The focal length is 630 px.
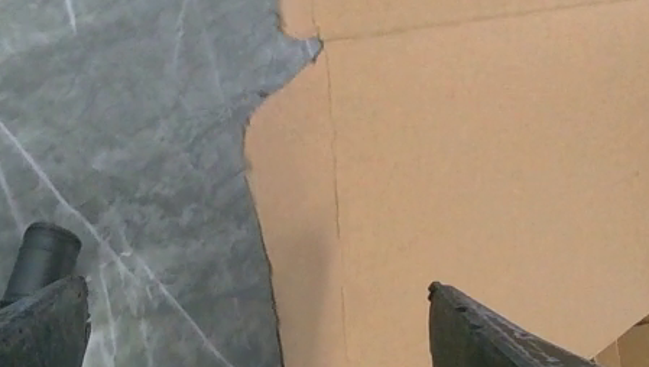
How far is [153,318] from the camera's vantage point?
27.5 cm

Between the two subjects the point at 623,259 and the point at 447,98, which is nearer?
the point at 447,98

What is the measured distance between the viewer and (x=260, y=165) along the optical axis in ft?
0.520

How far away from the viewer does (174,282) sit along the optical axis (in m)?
0.287

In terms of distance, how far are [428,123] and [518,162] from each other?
0.059 meters

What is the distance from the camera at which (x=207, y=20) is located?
0.356 metres

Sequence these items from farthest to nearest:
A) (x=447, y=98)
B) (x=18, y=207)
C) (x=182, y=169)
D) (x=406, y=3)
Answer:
(x=182, y=169) → (x=18, y=207) → (x=447, y=98) → (x=406, y=3)

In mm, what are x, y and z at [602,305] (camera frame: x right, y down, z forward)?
(141, 63, 325)

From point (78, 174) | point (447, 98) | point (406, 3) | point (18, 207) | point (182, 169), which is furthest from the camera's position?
point (182, 169)

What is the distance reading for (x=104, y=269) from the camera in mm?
270

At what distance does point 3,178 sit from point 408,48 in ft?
0.585

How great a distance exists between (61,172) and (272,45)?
15.8 centimetres

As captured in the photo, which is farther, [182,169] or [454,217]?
[182,169]

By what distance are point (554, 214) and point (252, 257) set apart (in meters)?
0.145

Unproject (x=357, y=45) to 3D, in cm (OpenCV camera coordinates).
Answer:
(0.9, -3.8, 17.8)

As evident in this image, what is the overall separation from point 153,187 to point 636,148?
0.765 ft

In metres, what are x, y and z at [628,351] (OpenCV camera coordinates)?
(0.189, 0.105, 0.395)

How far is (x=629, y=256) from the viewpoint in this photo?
33.2cm

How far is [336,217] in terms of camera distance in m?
0.180

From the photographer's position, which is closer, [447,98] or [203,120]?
[447,98]

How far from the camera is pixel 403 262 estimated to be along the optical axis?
20.9 centimetres

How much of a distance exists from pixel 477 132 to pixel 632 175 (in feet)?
0.438

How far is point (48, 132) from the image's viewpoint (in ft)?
0.905
